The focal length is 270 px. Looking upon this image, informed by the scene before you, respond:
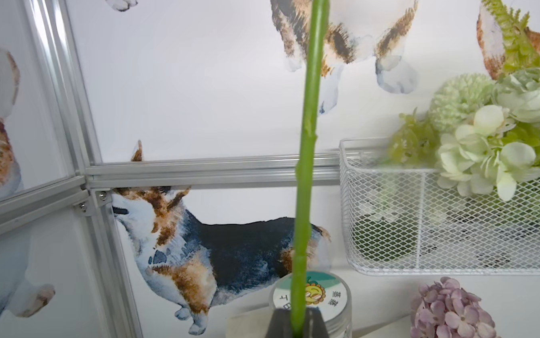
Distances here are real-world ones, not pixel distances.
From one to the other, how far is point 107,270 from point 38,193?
6.58 inches

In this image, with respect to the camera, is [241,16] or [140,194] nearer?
[241,16]

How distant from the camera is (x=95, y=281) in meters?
0.458

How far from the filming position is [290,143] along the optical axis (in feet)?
1.269

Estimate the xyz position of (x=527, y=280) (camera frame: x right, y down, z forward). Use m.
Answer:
(0.391, 0.159, 0.368)

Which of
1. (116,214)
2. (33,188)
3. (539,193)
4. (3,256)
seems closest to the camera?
(539,193)

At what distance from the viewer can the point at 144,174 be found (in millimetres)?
407

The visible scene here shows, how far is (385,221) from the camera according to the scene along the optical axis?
25.8 centimetres

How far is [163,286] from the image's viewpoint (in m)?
0.486

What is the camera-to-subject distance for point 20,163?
1.194 feet

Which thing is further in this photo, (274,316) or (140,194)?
(140,194)

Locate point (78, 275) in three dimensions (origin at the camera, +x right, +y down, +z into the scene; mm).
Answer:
(-281, 148, 434)

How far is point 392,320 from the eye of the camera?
42.2 cm

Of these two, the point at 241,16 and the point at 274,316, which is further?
the point at 241,16

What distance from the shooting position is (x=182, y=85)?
397 mm

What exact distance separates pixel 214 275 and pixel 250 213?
4.89 inches

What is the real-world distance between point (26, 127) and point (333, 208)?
414 millimetres

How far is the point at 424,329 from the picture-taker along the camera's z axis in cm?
29.6

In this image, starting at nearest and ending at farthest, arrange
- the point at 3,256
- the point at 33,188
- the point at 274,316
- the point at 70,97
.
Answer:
the point at 274,316 → the point at 3,256 → the point at 33,188 → the point at 70,97

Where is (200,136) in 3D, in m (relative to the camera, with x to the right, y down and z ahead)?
(-0.099, -0.044, 0.407)

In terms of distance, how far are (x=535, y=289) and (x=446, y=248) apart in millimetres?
284

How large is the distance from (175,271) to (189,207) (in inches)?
4.50

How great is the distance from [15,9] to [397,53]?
1.572 ft
